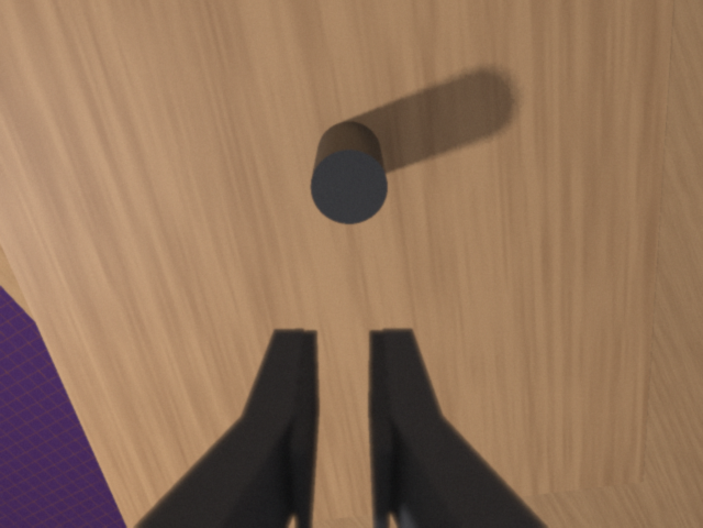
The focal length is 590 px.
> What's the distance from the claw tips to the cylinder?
around 11.0 cm
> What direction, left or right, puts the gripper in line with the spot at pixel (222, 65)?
left
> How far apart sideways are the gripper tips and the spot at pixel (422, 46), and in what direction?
2.9 cm right
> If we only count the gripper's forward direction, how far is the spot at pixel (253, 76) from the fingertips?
around 15.7 cm
